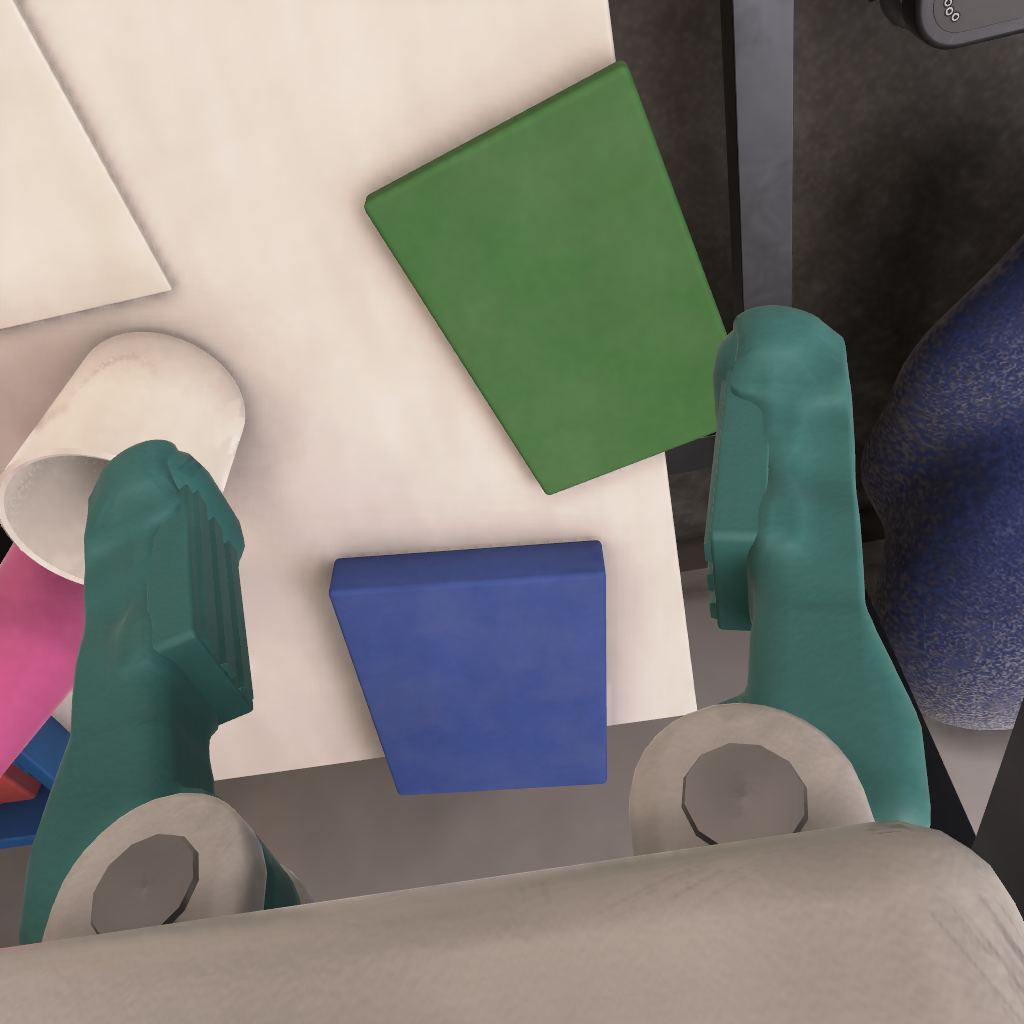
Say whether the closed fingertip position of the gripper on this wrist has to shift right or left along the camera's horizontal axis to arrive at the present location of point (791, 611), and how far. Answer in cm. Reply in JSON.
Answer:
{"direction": "right", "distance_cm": 3.4}

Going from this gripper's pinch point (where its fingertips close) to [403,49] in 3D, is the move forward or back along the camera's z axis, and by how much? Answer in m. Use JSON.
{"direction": "forward", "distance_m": 0.169}

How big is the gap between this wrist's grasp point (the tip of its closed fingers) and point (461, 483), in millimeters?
308

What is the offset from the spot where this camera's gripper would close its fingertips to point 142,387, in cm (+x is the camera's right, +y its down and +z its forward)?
(-14.1, -3.9, 21.0)

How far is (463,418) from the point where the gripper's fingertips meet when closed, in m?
0.281

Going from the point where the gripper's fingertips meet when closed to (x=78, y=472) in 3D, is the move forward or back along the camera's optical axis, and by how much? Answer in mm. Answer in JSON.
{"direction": "forward", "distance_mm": 247}

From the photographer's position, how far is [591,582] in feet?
1.448

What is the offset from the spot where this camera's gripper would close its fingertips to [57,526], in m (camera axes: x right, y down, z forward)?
(-0.185, 0.018, 0.227)

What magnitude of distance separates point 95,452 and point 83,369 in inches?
2.63

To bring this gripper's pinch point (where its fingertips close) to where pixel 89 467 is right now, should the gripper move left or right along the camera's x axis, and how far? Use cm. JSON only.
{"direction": "left", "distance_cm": 18.5}

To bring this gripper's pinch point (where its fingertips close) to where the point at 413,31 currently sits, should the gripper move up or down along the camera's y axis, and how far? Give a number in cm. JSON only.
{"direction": "up", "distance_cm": 15.6}

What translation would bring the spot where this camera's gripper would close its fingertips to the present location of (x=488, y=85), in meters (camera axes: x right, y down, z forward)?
(-0.001, -0.143, 0.178)

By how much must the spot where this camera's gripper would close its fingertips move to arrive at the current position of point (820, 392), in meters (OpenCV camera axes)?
(0.044, -0.003, -0.025)

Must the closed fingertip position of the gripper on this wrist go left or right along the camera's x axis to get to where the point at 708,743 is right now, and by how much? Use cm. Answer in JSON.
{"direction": "right", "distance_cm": 2.4}

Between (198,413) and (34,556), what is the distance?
87 mm

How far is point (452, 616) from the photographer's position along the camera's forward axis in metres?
0.458

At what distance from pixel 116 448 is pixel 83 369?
0.215ft

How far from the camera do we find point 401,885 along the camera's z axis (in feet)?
3.983

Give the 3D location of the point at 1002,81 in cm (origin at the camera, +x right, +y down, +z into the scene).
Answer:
(58.8, -51.6, 99.0)

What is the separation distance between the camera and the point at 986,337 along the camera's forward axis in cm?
86.2
